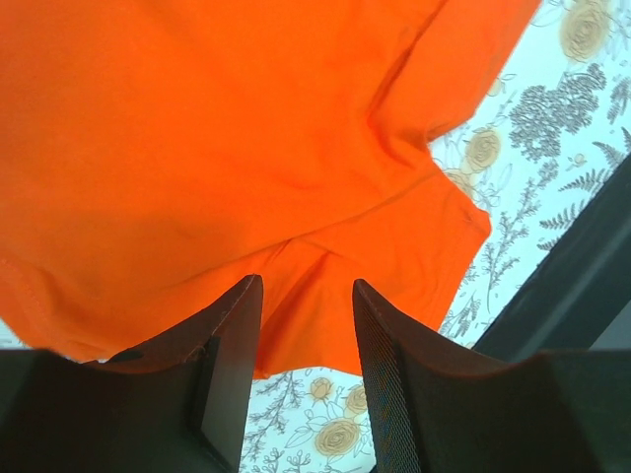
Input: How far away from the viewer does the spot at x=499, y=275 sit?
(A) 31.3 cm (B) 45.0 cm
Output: A
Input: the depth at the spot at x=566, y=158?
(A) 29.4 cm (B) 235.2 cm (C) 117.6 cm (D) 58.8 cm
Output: A
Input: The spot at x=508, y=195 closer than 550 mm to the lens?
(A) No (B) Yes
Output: B
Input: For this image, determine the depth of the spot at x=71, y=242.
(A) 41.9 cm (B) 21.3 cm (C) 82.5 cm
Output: B
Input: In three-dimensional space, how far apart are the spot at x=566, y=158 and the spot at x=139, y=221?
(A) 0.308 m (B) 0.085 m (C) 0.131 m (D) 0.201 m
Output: A
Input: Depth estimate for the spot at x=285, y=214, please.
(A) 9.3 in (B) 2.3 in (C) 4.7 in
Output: A
